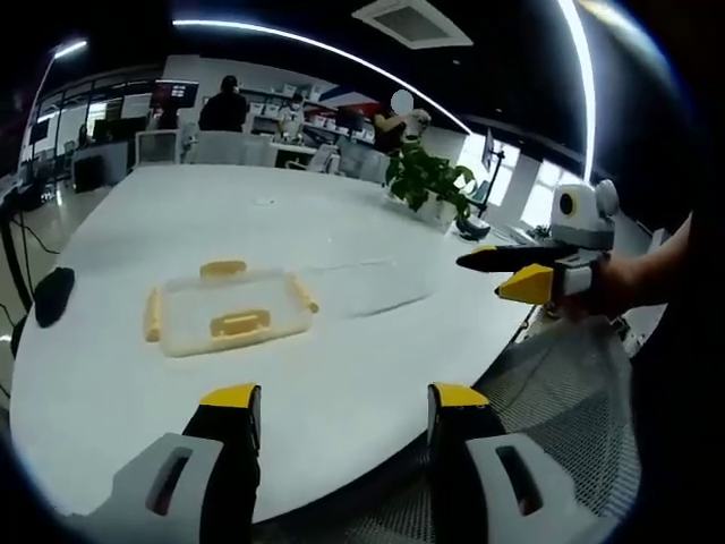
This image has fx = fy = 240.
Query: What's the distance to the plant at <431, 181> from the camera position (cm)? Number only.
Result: 79
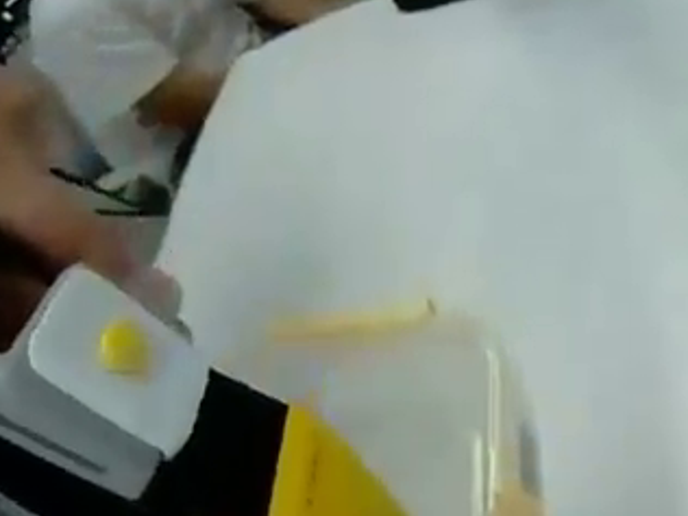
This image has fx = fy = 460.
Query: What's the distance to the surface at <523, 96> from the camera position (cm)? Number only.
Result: 29
